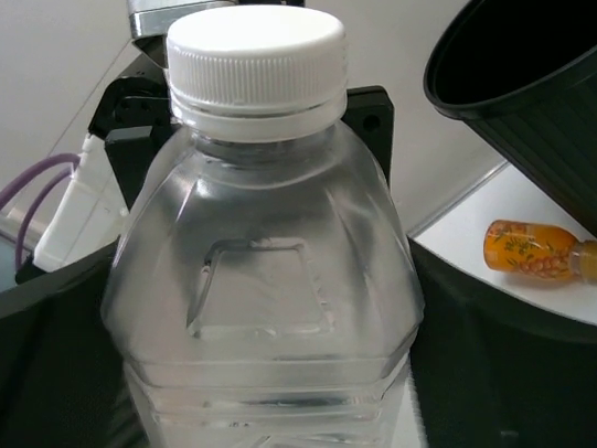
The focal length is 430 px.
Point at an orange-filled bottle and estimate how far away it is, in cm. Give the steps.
Position in the image: (535, 249)
Endpoints: (544, 279), (550, 226)
Apparent size = sqrt((550 - 544)**2 + (279 - 226)**2) = 53 px
True size ~ 6.0 cm
Distance = focal length * true size / apparent size = 430 * 6.0 / 53 = 48.7 cm
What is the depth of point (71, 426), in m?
0.094
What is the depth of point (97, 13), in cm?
61.4
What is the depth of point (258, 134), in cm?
8.6
